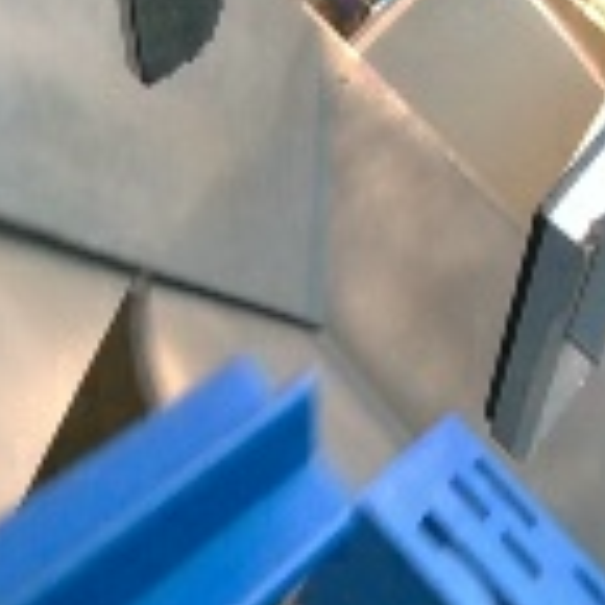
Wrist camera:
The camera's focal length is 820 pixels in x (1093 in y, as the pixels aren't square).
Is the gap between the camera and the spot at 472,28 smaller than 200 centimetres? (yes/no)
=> Yes.
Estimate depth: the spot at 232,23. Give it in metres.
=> About 0.586 metres.
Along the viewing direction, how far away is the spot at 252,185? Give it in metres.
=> About 0.585 metres.
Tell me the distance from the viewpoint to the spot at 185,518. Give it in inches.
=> About 6.3 inches.
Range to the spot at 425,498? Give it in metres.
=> About 0.359 metres.
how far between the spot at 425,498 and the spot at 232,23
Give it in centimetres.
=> About 32.8 centimetres.
